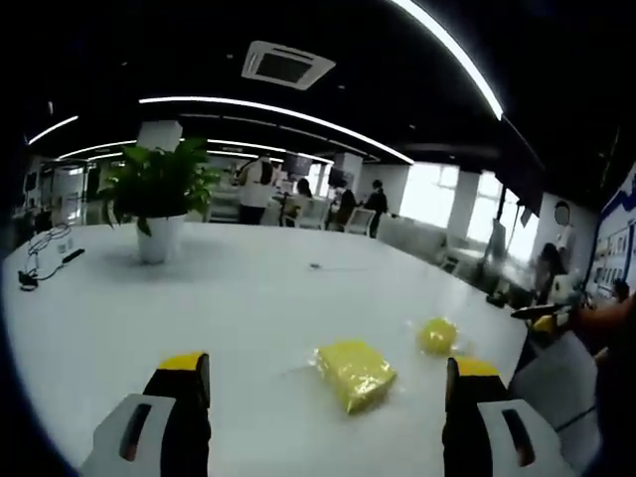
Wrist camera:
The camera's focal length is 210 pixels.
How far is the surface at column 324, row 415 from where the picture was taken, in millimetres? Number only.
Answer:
190
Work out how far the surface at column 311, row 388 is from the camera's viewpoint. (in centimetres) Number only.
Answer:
22.9
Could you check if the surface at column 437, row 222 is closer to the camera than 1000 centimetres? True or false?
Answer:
true
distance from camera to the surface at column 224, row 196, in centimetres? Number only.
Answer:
278.6
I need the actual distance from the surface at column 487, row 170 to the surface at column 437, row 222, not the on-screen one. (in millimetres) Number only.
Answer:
1931
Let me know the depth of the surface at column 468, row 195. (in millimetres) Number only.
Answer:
4046
